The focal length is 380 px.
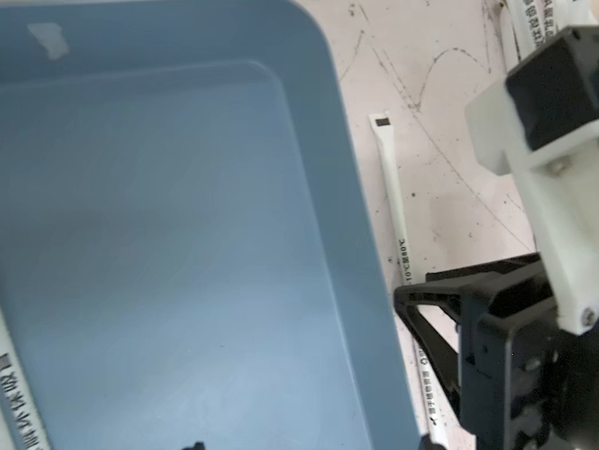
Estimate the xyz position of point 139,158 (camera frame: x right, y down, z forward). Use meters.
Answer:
(-0.071, -0.027, 0.178)

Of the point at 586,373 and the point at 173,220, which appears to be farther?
the point at 173,220

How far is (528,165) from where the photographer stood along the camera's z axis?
14.0 centimetres

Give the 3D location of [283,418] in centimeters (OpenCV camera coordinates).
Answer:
(-0.8, 9.5, 19.4)

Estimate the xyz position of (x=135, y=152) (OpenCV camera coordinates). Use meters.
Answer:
(-0.073, -0.030, 0.178)

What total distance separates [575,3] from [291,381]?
0.348m

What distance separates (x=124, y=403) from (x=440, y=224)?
0.198m

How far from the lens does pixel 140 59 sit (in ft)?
0.568

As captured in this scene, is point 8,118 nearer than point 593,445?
No

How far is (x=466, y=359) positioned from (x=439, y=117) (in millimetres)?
156

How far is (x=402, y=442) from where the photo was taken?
18.8cm

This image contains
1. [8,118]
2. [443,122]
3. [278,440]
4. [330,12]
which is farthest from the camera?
[443,122]

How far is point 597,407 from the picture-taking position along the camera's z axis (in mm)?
124

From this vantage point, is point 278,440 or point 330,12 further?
point 330,12

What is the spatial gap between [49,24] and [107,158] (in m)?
0.050

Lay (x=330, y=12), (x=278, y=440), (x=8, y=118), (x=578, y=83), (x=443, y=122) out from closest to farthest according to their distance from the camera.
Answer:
(x=578, y=83) → (x=8, y=118) → (x=278, y=440) → (x=330, y=12) → (x=443, y=122)

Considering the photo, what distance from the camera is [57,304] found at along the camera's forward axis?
161mm

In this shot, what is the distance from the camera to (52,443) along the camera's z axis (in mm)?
156

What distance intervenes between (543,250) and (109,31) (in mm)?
179

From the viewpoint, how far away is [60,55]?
0.511 feet

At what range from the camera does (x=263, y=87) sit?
0.203m

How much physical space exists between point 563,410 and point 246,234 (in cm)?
15.1

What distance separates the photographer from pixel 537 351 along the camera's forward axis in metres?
0.132
